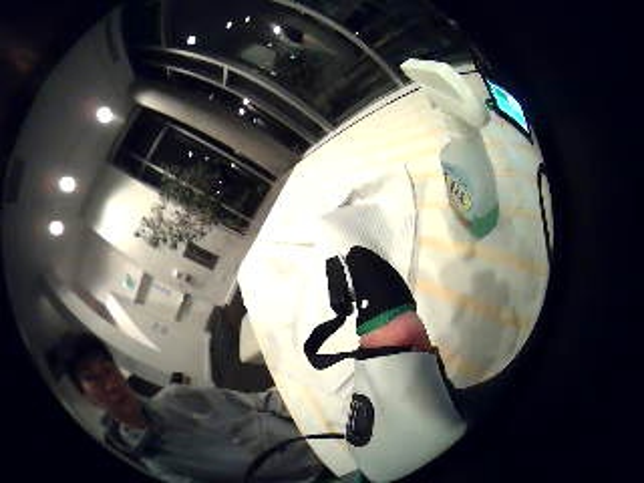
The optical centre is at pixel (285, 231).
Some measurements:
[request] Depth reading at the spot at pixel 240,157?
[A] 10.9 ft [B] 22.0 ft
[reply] [A] 10.9 ft
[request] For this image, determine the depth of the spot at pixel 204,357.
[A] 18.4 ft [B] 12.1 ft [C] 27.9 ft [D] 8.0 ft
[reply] [D] 8.0 ft
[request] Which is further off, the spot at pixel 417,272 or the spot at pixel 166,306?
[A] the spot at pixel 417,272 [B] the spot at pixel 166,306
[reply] [B] the spot at pixel 166,306
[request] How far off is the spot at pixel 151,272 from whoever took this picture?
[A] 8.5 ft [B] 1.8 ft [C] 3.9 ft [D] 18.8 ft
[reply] [A] 8.5 ft
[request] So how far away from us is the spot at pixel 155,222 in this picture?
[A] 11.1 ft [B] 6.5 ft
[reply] [B] 6.5 ft
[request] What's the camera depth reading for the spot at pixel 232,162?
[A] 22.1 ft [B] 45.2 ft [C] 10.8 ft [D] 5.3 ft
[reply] [C] 10.8 ft
